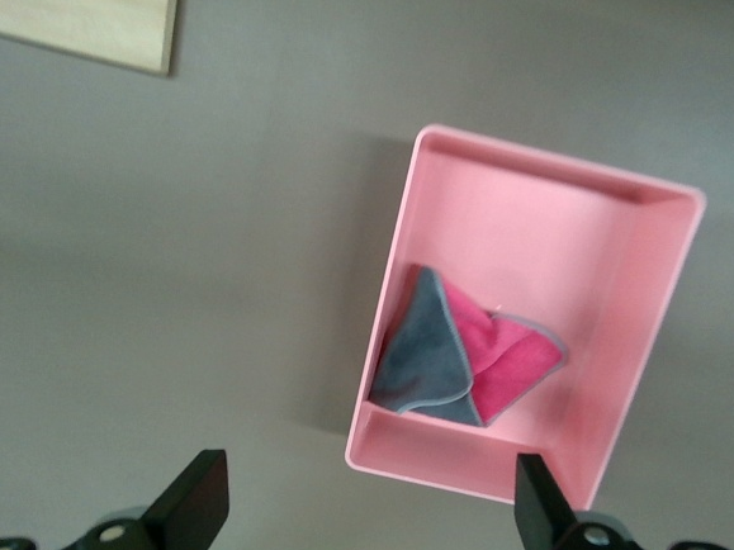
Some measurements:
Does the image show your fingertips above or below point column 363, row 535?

above

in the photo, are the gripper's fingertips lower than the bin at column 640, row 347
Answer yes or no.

yes

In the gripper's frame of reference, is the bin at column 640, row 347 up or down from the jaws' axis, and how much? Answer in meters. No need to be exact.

0.03 m down

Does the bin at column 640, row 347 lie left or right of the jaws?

right

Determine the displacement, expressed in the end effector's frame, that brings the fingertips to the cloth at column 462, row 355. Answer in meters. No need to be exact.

0.07 m right; 0.05 m down; 0.35 m forward

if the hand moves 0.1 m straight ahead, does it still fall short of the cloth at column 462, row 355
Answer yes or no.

yes

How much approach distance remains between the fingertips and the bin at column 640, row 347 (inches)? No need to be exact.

11 in

